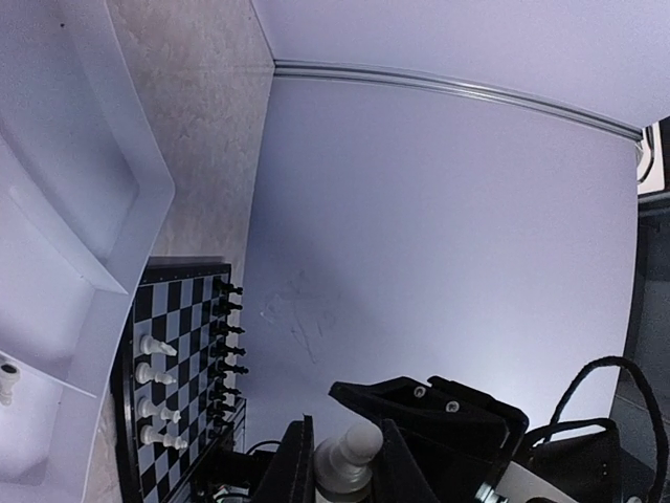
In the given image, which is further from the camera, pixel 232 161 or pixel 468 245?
pixel 468 245

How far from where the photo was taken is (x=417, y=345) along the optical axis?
2.412 ft

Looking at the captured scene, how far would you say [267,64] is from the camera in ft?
2.068

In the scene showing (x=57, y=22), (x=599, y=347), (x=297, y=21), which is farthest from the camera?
(x=599, y=347)

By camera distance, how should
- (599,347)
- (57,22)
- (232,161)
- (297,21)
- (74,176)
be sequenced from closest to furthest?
(57,22) < (74,176) < (232,161) < (297,21) < (599,347)

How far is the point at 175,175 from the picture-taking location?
0.365 m

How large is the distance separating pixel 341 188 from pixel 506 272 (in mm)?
391

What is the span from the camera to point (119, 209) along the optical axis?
0.878 feet

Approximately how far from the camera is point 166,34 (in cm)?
28.4

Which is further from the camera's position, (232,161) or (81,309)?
(232,161)

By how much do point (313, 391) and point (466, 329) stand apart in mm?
346

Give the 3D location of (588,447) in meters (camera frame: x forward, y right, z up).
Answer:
(0.166, 0.153, -0.119)

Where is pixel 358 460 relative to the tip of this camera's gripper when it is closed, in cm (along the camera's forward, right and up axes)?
(-1.8, 0.4, 0.3)

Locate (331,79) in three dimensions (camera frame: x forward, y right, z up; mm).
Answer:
(755, -11, 380)

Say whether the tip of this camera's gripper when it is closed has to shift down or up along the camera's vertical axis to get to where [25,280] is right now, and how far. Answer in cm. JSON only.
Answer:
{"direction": "up", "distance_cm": 3.4}

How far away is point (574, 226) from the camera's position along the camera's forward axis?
0.725 m

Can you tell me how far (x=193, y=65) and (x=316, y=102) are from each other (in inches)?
17.37

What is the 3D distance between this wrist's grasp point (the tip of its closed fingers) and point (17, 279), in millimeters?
202

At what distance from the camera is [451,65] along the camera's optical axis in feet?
2.169

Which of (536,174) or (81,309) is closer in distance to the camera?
(81,309)

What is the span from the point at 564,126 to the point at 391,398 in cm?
83.8

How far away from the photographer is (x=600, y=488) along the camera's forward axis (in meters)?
0.147

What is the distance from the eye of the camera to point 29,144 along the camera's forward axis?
0.158 metres

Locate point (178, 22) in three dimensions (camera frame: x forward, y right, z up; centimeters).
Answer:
(29.7, -15.7, 22.9)

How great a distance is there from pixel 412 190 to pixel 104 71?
2.077 feet

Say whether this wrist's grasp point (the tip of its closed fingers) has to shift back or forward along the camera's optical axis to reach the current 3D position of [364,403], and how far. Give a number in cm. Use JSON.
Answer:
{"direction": "forward", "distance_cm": 9.0}

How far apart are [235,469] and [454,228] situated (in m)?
0.615
